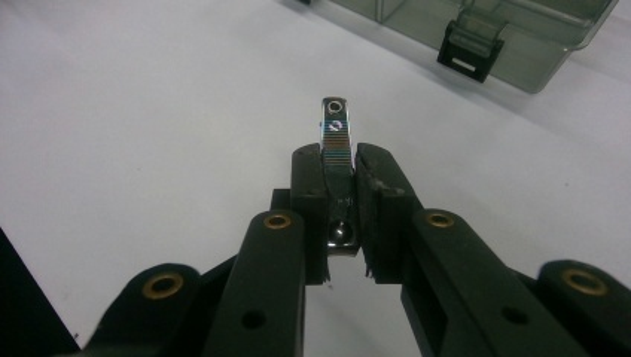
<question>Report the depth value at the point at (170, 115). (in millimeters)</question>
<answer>186 mm</answer>
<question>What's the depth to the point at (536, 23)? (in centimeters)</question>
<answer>13.0 cm</answer>
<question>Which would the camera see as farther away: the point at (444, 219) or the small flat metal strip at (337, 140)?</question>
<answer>The small flat metal strip at (337, 140)</answer>
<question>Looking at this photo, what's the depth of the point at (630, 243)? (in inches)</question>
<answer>5.0 in</answer>
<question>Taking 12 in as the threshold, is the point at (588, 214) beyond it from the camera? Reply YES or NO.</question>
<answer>NO</answer>
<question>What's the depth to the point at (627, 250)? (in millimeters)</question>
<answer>126 mm</answer>
